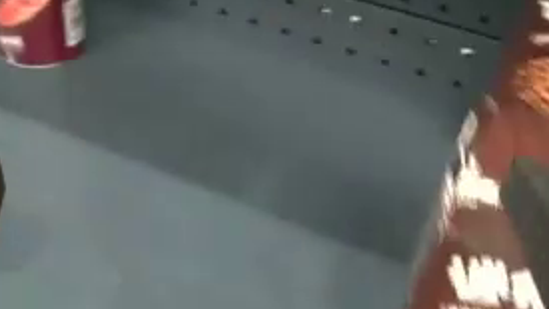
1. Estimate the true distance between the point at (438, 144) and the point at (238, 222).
146 mm
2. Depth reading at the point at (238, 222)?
362 mm
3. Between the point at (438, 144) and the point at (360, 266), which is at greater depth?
the point at (438, 144)
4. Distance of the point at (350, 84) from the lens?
463 mm
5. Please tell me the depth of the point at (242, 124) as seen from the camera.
420 mm
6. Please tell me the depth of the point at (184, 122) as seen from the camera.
416 mm
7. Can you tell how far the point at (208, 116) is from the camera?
423 mm
